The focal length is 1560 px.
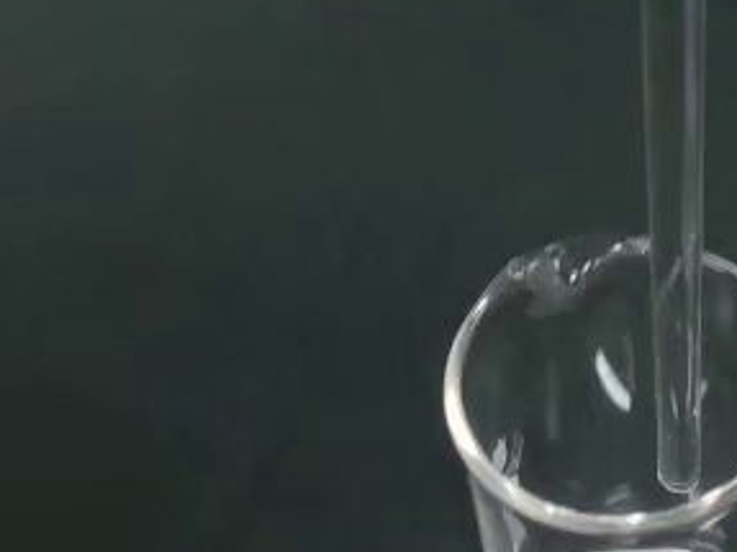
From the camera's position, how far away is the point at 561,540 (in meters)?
0.288

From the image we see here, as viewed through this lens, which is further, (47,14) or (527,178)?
(47,14)

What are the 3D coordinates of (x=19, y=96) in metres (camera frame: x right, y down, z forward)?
(-0.117, -0.061, 0.534)

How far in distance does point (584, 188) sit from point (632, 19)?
0.257ft

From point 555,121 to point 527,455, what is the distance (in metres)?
0.174

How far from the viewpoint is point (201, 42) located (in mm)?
538

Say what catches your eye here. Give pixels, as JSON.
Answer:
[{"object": "clear glass rod", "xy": [668, 39]}]

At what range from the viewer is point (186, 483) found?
41.9 centimetres

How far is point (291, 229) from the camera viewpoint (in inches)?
18.64

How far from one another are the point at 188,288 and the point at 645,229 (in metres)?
0.134

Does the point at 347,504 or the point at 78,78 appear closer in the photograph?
the point at 347,504

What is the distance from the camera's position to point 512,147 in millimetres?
481

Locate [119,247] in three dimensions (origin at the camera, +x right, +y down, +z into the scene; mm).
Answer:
(-75, -9, 479)

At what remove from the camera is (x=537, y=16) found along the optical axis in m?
0.520

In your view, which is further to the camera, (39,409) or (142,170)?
(142,170)

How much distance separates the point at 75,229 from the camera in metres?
0.488

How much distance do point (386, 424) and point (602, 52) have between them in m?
0.156

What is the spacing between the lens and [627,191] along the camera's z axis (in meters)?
0.461
